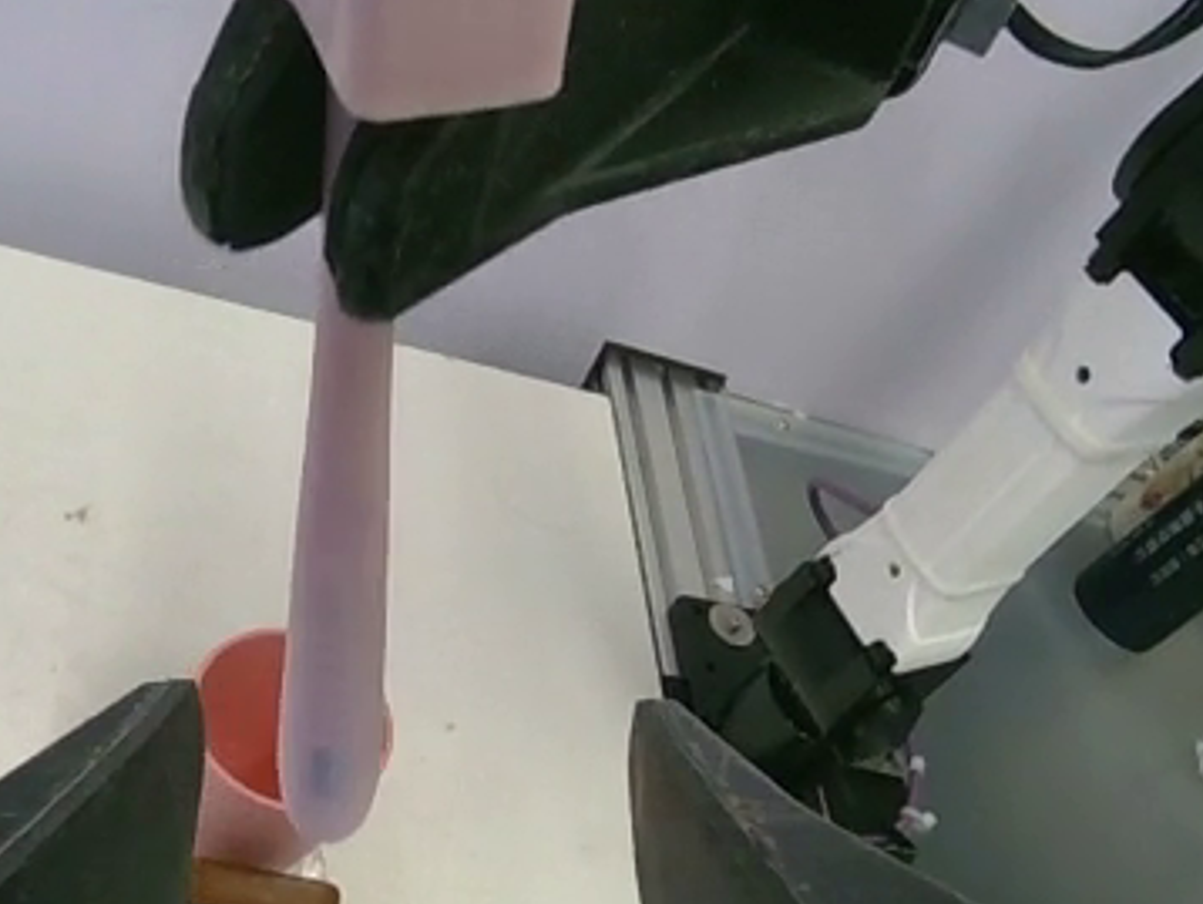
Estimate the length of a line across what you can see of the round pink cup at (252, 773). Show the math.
Real size ~ 8.8 cm
Edge pixels: (252, 633), (252, 865)
Size in pixels = 865 - 633 = 232 px
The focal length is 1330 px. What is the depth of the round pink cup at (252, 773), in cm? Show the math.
Distance from the camera = focal length * real size / size in pixels = 1330 * 8.8 / 232 = 50.4 cm
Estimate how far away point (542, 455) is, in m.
0.808
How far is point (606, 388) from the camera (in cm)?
87.9
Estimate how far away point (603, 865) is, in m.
0.642
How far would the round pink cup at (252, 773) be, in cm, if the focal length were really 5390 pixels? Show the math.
Distance from the camera = focal length * real size / size in pixels = 5390 * 8.8 / 232 = 204.4 cm
